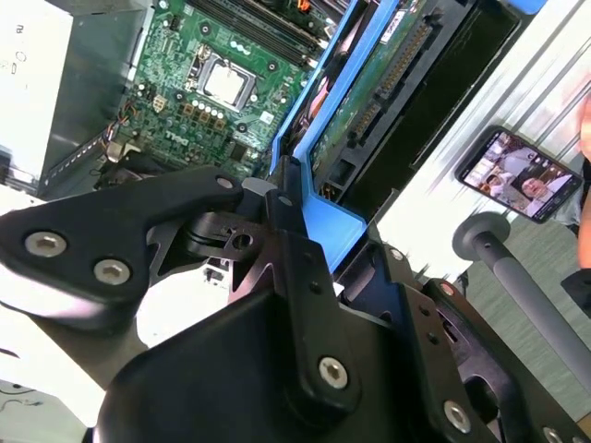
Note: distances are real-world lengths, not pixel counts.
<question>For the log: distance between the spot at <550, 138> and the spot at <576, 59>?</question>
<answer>approximately 0.09 m</answer>
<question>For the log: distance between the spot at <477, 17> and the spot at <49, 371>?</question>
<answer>approximately 0.14 m</answer>
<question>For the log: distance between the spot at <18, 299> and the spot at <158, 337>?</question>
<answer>approximately 0.60 m</answer>
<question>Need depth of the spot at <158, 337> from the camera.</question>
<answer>approximately 0.60 m</answer>
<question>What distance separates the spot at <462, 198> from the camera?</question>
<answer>approximately 0.49 m</answer>
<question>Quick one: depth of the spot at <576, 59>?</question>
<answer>approximately 0.40 m</answer>
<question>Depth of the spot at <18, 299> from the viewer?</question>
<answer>approximately 0.06 m</answer>
